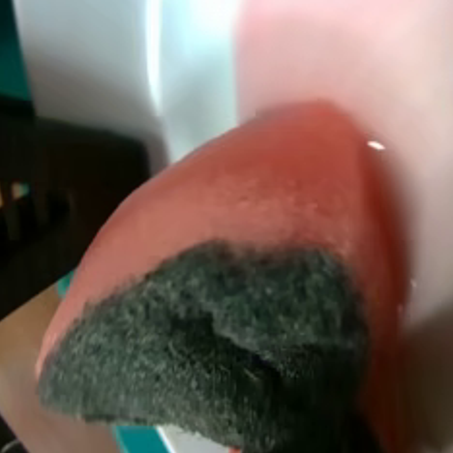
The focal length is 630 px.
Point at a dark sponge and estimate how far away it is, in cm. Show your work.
Pixel: (221, 351)
Edges: (85, 309), (364, 367)
Apparent size = √((364 - 85)² + (367 - 309)²) = 285 px
Real size ≈ 3.7 cm
Distance from the camera = focal length · real size / apparent size = 630 · 3.7 / 285 = 8.2 cm
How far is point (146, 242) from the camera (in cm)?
8.4
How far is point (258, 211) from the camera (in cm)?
7.9
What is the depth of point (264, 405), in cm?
7.3
